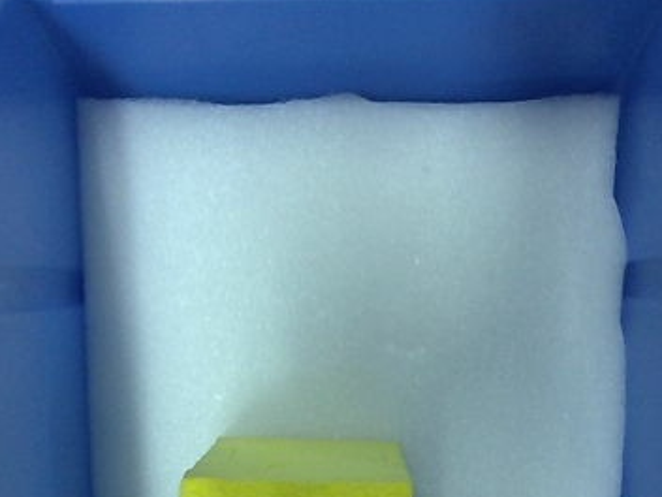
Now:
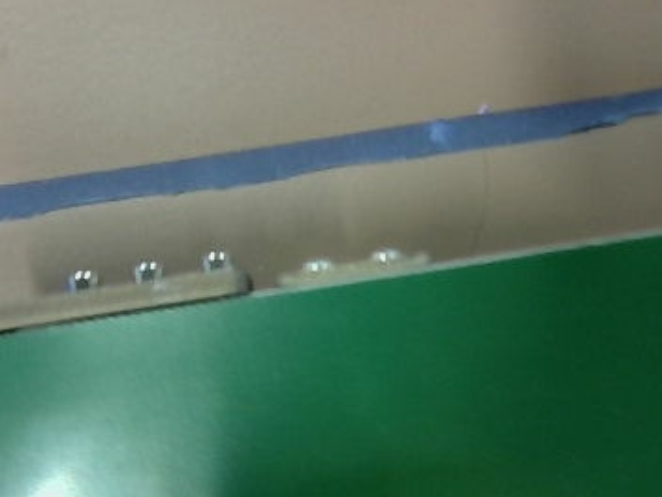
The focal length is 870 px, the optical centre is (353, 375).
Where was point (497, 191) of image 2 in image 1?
out of view
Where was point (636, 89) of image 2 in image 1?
out of view
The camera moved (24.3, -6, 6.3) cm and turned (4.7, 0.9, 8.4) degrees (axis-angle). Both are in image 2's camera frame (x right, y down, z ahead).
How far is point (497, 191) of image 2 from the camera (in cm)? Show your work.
Match in image 1: out of view, so can't triangulate
Depth: about 24.8 cm
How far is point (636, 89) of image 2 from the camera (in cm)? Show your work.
Match in image 1: out of view, so can't triangulate
Depth: about 24.8 cm
